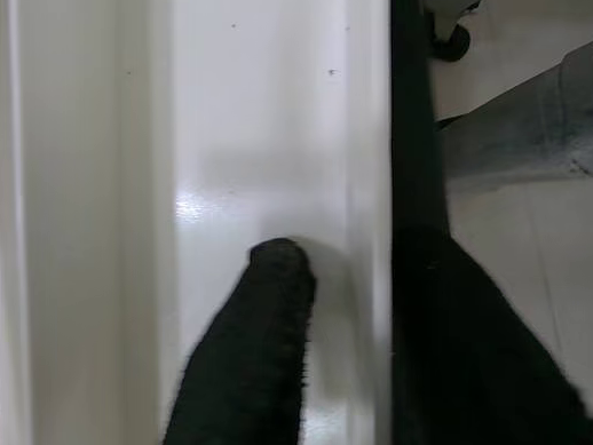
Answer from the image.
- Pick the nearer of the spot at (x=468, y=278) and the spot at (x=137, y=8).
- The spot at (x=468, y=278).
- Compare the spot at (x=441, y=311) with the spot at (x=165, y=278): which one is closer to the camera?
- The spot at (x=441, y=311).
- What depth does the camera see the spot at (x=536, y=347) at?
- 6.5 centimetres.
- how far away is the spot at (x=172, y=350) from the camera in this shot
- 11.9 centimetres.
